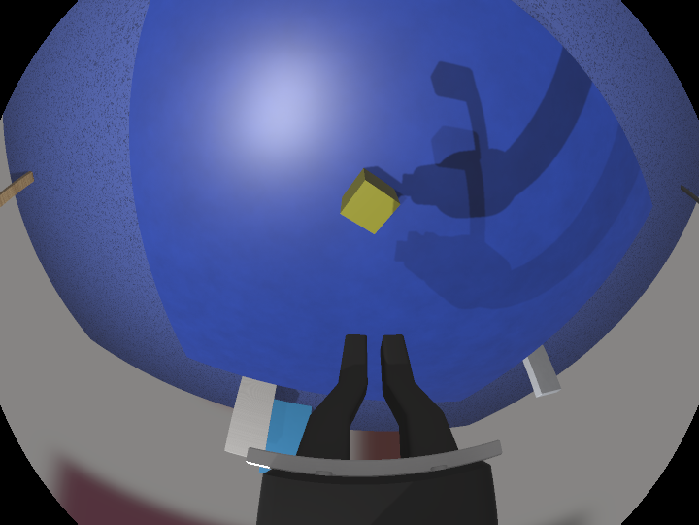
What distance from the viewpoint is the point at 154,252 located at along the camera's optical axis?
0.952 feet

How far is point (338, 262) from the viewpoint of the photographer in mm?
296

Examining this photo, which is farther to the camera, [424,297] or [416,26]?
[424,297]

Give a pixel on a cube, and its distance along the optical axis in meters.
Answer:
[369,201], 0.202 meters

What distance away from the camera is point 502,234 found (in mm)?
261

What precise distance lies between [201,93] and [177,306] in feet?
1.268

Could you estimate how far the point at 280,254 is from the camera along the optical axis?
0.289 metres

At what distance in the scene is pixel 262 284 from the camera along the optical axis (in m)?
0.324

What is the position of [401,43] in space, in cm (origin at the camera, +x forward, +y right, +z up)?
(14.0, 4.6, 19.4)

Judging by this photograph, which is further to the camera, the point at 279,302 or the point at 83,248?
the point at 83,248

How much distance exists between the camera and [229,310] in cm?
36.8

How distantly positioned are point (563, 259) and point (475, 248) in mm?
200

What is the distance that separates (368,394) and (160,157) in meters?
0.695

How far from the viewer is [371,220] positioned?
214 mm

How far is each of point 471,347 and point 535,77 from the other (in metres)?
0.486

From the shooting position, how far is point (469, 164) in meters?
0.210

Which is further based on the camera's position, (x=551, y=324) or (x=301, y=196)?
(x=551, y=324)

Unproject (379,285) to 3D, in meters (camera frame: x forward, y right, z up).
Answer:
(0.319, 0.041, -0.031)
